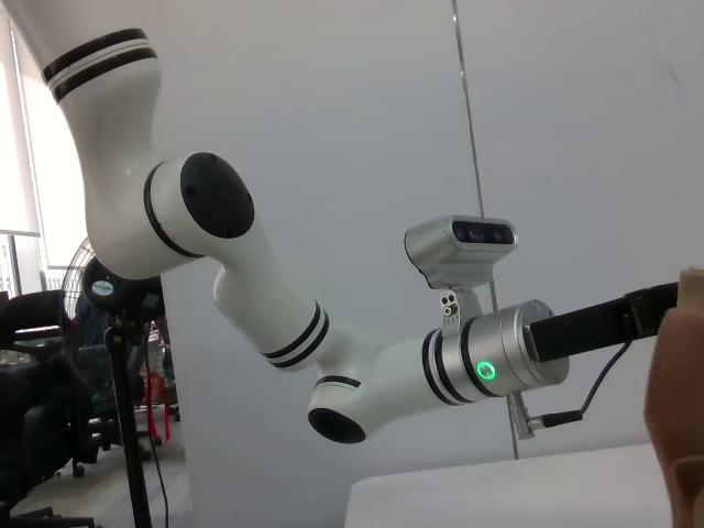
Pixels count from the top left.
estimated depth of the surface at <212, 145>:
0.823 meters
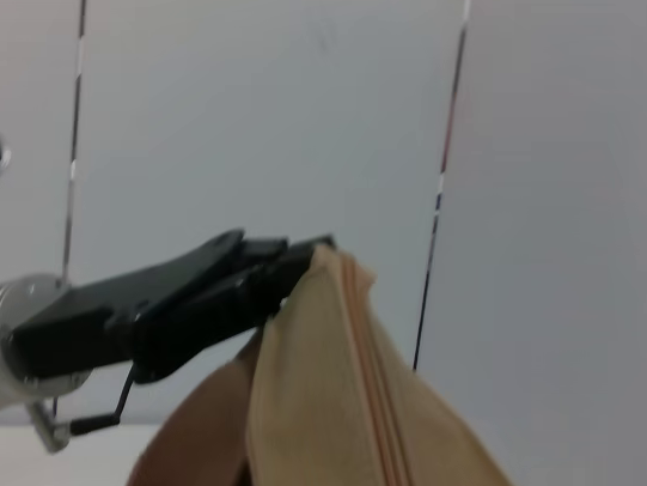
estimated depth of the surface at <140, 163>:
0.727 meters
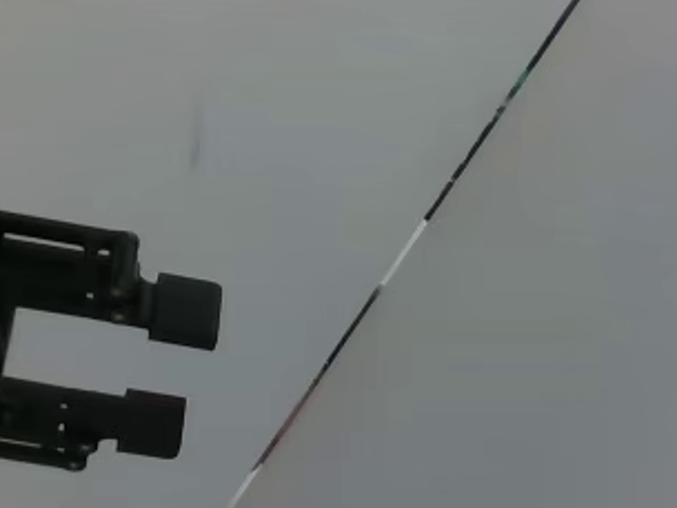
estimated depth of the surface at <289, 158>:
0.833 meters
